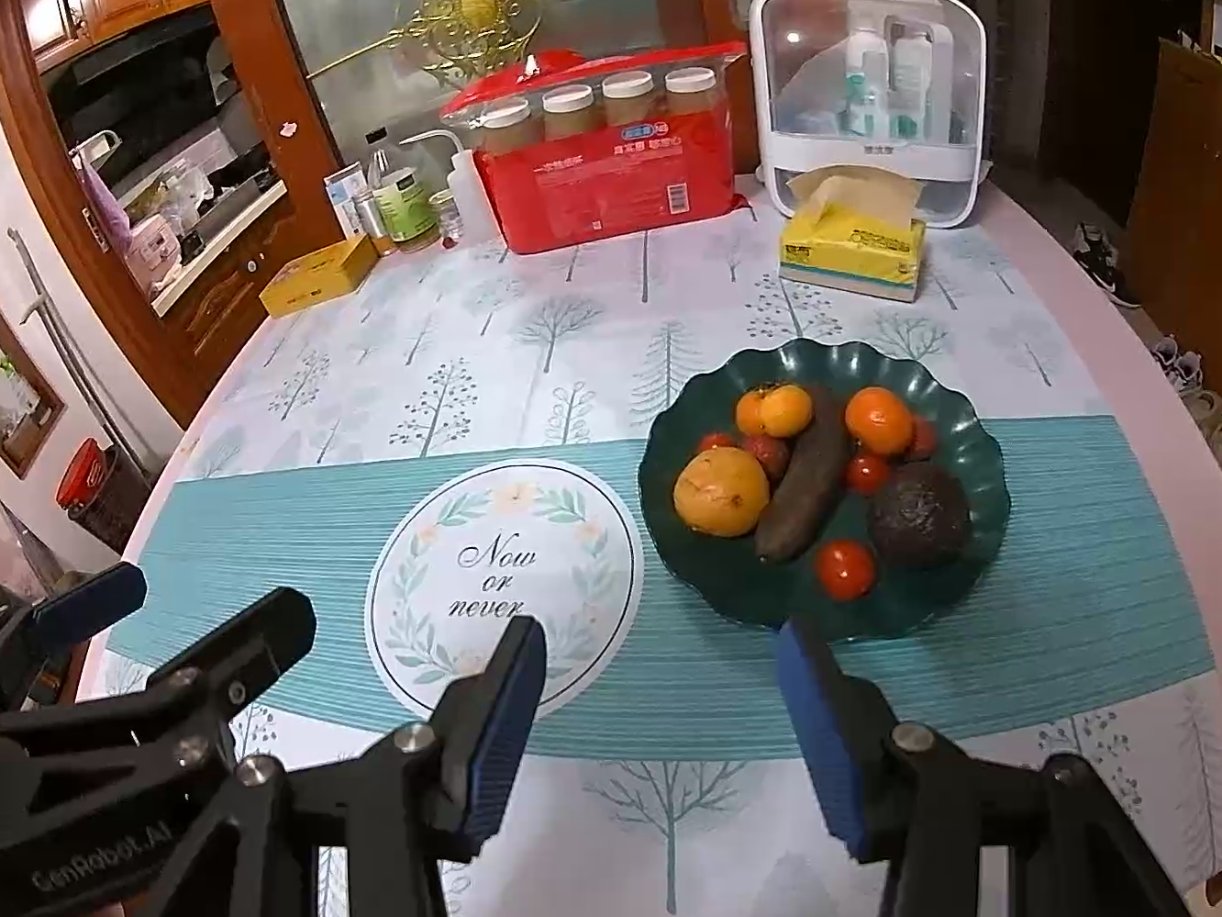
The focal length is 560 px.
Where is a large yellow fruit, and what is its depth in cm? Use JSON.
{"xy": [722, 490], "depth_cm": 31.1}
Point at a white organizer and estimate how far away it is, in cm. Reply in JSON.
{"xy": [804, 26], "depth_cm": 43.5}
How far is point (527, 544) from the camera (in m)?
0.37
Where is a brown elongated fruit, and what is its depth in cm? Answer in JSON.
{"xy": [804, 498], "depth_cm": 31.2}
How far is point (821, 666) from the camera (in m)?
0.10
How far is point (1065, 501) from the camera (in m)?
0.32
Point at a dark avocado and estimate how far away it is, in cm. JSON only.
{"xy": [921, 507], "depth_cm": 27.6}
